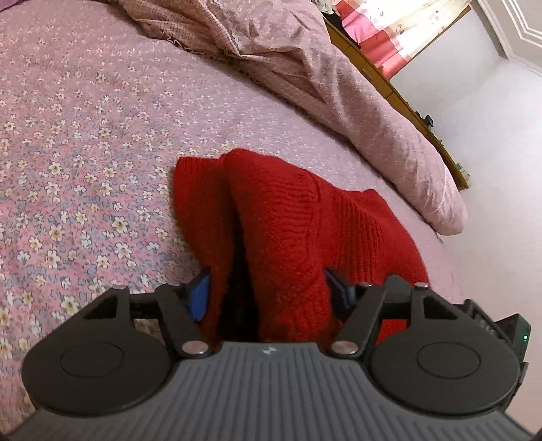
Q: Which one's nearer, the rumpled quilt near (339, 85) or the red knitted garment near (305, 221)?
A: red knitted garment
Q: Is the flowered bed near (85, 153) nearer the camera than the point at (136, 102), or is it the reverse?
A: flowered bed near (85, 153)
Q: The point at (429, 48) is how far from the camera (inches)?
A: 75.7
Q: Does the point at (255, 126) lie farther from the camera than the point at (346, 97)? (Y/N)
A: N
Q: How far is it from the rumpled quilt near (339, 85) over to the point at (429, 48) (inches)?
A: 102.7
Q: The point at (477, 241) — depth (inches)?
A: 60.4
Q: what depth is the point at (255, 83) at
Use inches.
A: 18.9
